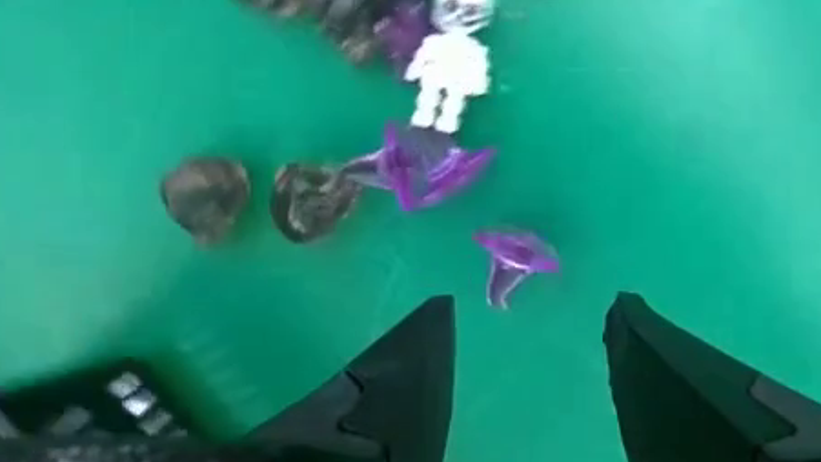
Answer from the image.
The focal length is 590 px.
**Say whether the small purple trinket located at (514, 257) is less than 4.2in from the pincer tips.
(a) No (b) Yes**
b

